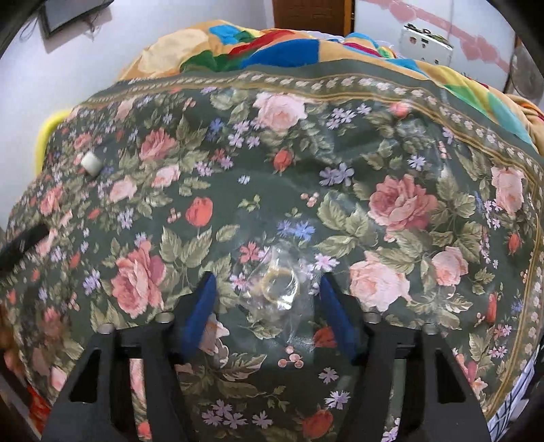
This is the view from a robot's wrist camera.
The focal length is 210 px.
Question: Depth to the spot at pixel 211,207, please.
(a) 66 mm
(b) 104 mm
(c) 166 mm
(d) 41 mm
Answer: (c)

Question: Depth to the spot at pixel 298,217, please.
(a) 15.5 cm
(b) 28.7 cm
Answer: (a)

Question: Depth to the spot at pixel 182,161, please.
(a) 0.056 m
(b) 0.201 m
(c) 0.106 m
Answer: (b)

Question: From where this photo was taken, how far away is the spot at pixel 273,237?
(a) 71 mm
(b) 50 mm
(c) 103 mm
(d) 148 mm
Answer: (d)

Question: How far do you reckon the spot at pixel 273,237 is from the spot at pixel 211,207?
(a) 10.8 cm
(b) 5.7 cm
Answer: (b)

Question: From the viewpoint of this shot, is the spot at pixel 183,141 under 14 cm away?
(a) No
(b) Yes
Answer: (a)

